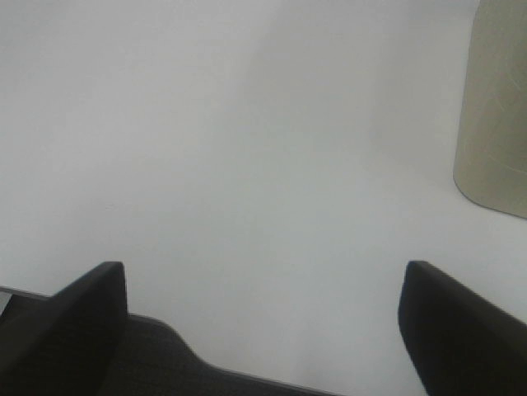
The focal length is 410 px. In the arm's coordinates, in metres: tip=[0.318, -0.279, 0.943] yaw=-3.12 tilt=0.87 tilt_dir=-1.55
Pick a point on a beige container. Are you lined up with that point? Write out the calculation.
Beige container: at (495, 108)
Where the gripper would land if lowered straight down: (256, 368)
Offset right in the picture: about 0.190 m
Offset up in the picture: about 0.182 m
Picture right, in the arm's axes = (cos(yaw), sin(yaw)) = (cos(-3.12), sin(-3.12)) = (-1.000, -0.022)
Picture up, in the arm's axes = (-sin(yaw), cos(yaw)) = (0.022, -1.000)
Move = offset right * picture right + offset up * picture up = 0.190 * (-1.000, -0.022) + 0.182 * (0.022, -1.000) = (-0.186, -0.186) m
New position = tip + move = (0.318, -0.279) + (-0.186, -0.186) = (0.132, -0.465) m
Distance to move = sqrt((-0.186)^2 + (-0.186)^2) = 0.263 m
Lined up (within 0.02 m)? 0.263 >= 0.02, so no
